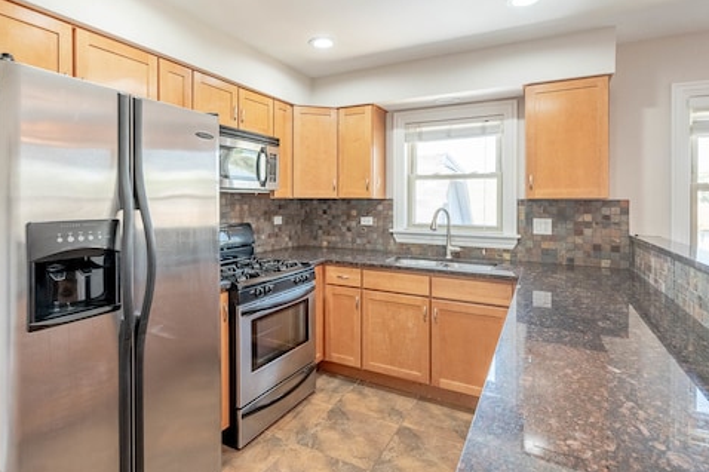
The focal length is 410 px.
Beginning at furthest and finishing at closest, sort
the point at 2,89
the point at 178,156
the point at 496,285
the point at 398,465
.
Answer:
the point at 496,285 → the point at 398,465 → the point at 178,156 → the point at 2,89

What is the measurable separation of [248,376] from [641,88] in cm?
315

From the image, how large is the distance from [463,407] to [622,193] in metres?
1.83

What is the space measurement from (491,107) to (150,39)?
2437 mm

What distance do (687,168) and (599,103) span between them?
0.78 metres

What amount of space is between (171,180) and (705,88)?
3.27 m

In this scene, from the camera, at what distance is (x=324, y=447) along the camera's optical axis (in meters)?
2.32

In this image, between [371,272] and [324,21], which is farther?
[371,272]

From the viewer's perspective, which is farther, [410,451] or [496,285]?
[496,285]

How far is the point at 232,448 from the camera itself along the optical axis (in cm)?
226

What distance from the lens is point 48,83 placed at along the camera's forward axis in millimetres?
1203

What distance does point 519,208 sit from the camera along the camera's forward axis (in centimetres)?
321

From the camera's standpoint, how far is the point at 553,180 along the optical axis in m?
2.80

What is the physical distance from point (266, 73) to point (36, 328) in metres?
2.37

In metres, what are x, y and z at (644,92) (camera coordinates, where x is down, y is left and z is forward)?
(-0.97, -1.95, 2.90)

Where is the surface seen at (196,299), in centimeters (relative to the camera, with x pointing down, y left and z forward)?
(27, 69, 176)

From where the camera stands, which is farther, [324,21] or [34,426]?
[324,21]

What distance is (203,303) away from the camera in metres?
1.81

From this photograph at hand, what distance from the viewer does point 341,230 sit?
382cm

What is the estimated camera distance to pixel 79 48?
181 cm

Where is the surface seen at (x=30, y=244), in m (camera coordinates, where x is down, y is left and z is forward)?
(0.02, 0.96, 1.17)

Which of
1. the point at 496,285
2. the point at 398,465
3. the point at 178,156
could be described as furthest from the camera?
the point at 496,285

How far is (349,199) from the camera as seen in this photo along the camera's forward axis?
376cm
